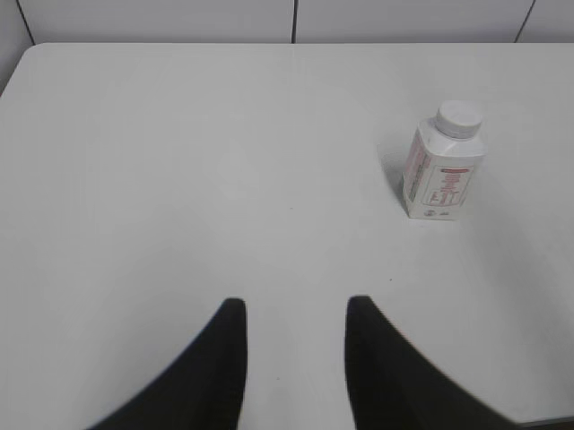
Tell me the width of the cap at (458, 118) in the real world. Use centimetres.
3.4
Depth to the cap at (458, 118), please. Use centimetres.
36.0
